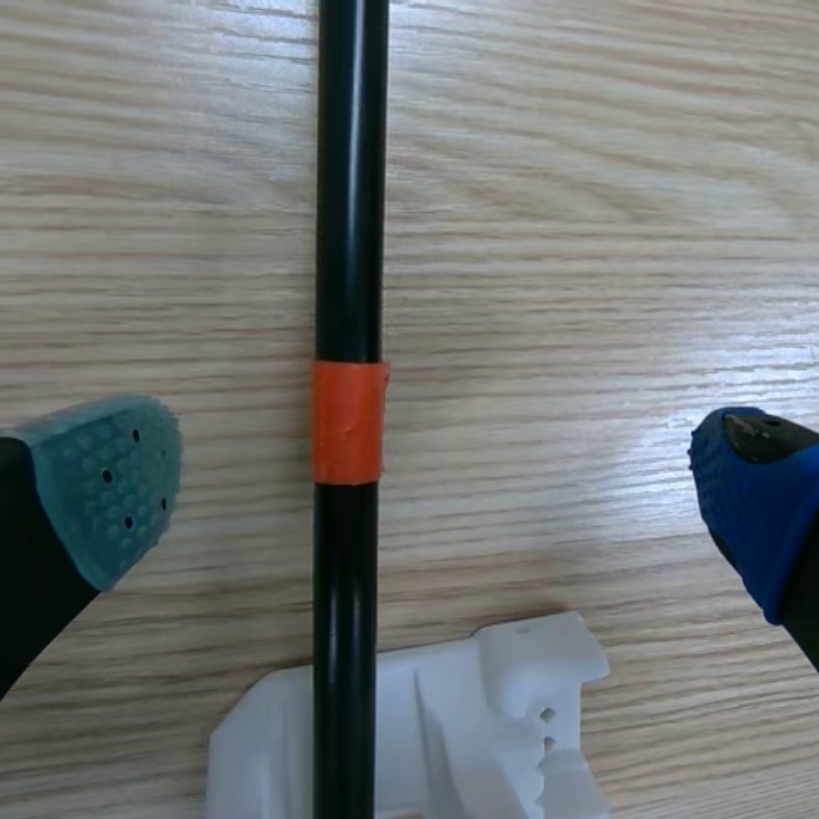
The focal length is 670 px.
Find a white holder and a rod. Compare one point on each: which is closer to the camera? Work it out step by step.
White holder: pixel (454, 726), depth ≈ 14.5 cm
Rod: pixel (352, 239), depth ≈ 12.3 cm
Depths: 12.3 < 14.5
Answer: rod
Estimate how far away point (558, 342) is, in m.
0.16
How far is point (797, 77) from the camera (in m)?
0.17
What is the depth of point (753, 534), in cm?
9.8
